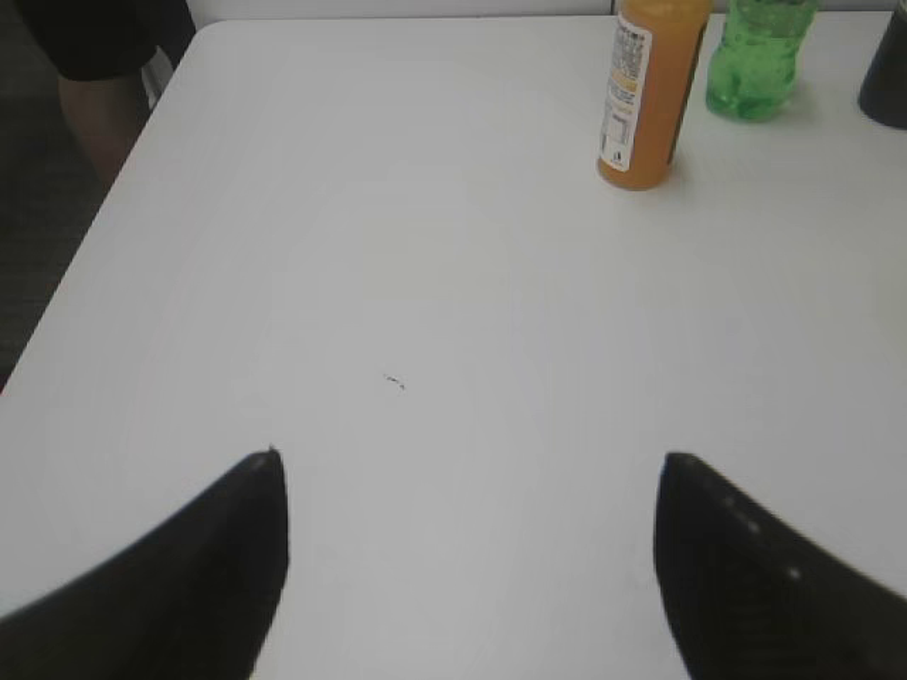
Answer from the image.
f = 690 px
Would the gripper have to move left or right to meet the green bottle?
right
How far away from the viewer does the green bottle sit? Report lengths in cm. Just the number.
45.7
